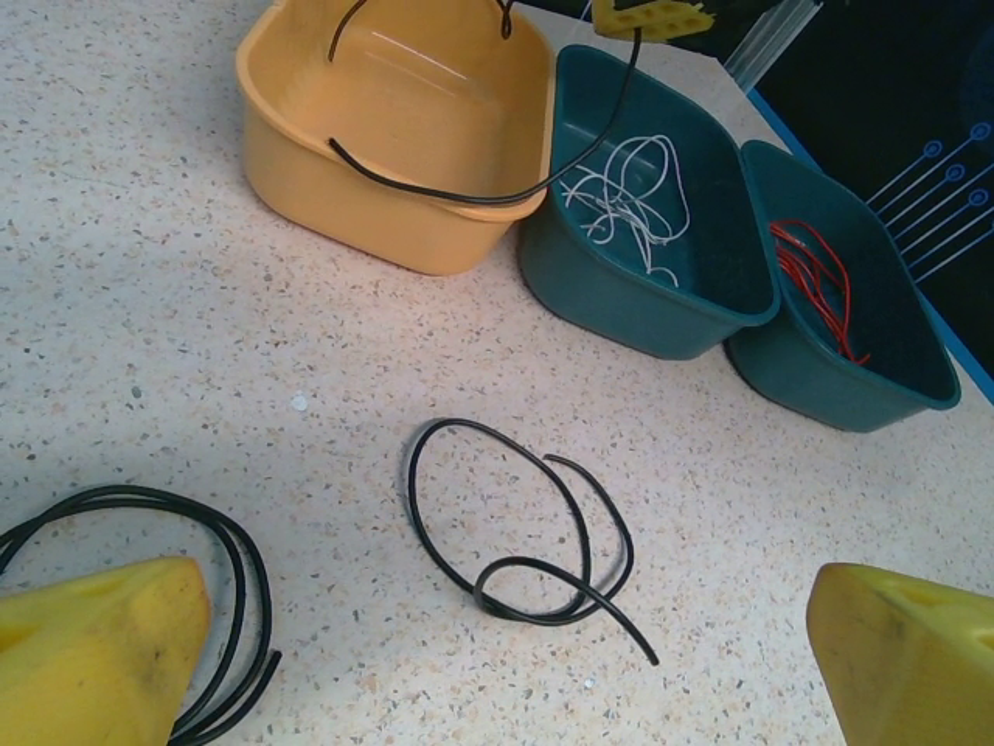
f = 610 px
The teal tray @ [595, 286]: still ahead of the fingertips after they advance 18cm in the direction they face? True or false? True.
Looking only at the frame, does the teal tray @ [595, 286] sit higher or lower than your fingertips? Higher.
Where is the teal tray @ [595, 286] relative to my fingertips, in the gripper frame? Right 4.9cm, down 3.8cm, forward 25.4cm.
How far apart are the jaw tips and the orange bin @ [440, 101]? 42.2cm.
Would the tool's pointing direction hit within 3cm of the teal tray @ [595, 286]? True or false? False.
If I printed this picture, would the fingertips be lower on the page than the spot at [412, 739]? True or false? False.
